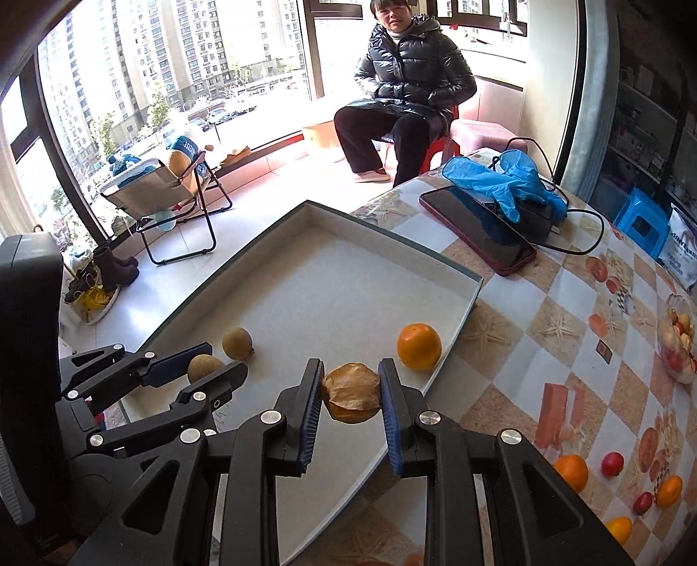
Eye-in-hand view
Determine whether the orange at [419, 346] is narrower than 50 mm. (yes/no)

yes

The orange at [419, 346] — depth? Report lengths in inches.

7.2 in

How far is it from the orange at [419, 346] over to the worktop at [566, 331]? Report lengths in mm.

173 mm

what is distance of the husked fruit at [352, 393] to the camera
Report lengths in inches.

4.3 in

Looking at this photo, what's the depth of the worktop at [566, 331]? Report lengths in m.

0.208 m

